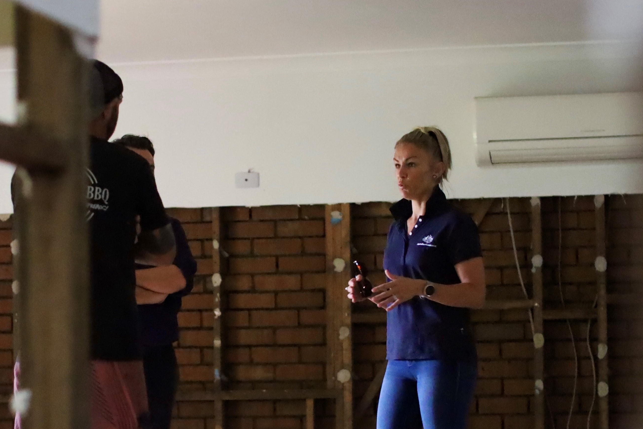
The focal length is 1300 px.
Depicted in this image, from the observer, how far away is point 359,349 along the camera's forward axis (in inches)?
243

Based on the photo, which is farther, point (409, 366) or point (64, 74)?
point (409, 366)

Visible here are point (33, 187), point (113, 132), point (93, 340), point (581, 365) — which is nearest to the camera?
point (33, 187)

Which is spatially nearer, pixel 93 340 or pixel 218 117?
pixel 93 340

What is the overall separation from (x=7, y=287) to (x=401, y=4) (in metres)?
2.37

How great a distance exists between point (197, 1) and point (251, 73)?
1.06m

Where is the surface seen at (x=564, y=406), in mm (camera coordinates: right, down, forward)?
(1127, 892, 6043)

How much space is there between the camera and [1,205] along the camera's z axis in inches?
255

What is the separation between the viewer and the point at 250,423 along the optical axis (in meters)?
6.19

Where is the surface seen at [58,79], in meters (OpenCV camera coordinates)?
(-0.36, -0.18, 1.76)

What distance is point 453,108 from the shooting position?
6.35 m

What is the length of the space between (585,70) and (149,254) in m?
3.66

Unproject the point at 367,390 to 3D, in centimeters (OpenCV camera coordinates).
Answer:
(22, 83, 612)

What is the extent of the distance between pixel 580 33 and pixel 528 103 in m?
0.43

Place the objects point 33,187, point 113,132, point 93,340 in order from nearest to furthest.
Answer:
point 33,187, point 93,340, point 113,132

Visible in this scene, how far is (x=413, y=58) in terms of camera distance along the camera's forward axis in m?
6.45

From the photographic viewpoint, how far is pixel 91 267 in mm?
3056

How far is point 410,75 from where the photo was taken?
6445 mm

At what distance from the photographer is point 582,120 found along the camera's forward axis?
20.1 feet

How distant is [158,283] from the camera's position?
3919 mm

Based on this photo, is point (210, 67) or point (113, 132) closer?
point (113, 132)

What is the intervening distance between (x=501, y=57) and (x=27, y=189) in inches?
192

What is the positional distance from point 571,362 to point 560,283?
37 cm
